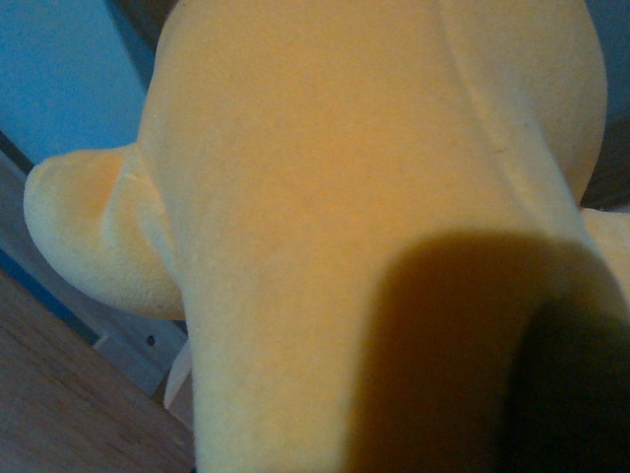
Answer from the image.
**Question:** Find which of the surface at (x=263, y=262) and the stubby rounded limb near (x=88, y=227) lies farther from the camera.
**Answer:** the stubby rounded limb near (x=88, y=227)

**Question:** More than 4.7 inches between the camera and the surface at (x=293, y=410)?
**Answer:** no

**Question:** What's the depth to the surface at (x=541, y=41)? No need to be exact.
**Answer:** approximately 3 inches

